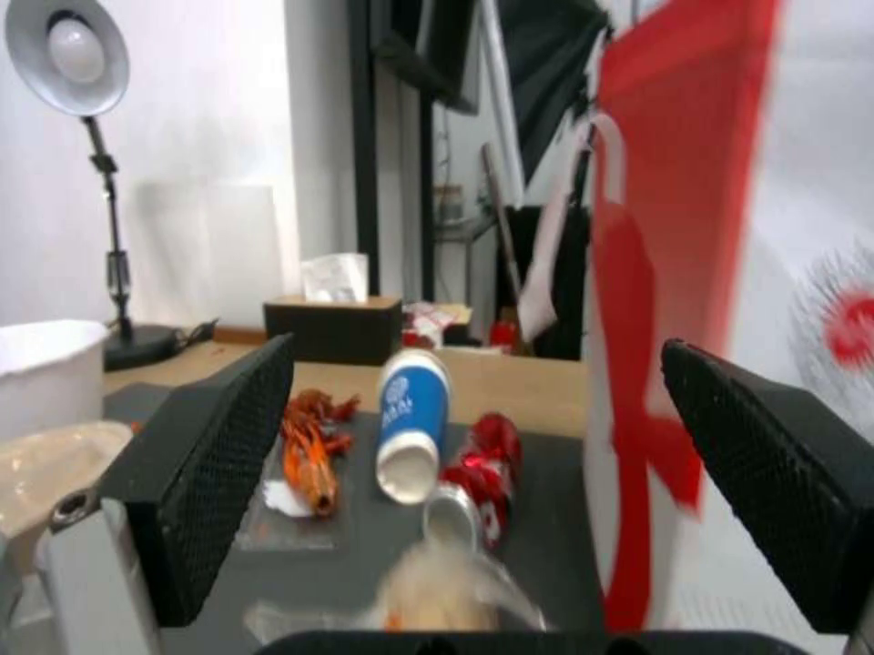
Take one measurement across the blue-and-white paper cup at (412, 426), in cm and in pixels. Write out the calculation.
Physical span ≈ 6.6 cm
Opposite edges: (380, 425), (444, 428)
Span in the image = sqrt((444 - 380)^2 + (428 - 425)^2) = 64 px
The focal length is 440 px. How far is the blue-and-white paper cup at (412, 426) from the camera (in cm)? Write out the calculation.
Depth = focal length * physical span / span in the image = 440 * 6.6 / 64 = 45.4 cm
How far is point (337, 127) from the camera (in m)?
0.99
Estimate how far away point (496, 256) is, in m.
2.72
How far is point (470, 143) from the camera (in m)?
2.63
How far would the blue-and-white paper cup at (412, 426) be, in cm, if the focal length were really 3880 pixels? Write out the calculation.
Depth = focal length * physical span / span in the image = 3880 * 6.6 / 64 = 400.1 cm
